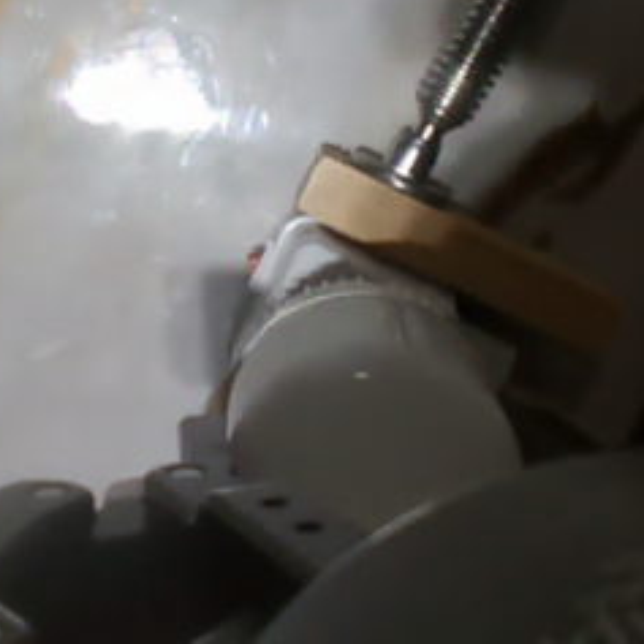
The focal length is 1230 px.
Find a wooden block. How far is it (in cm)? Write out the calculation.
Pixel: (414, 235)
Edges: (307, 176), (609, 333)
Size in the image = √((609 - 307)² + (333 - 176)²) = 340 px
Physical size ≈ 7.7 cm
Distance from the camera = focal length · physical size / size in the image = 1230 · 7.7 / 340 = 27.9 cm
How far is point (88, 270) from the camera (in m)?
0.317
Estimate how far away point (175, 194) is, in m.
0.313
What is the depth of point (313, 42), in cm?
30.7
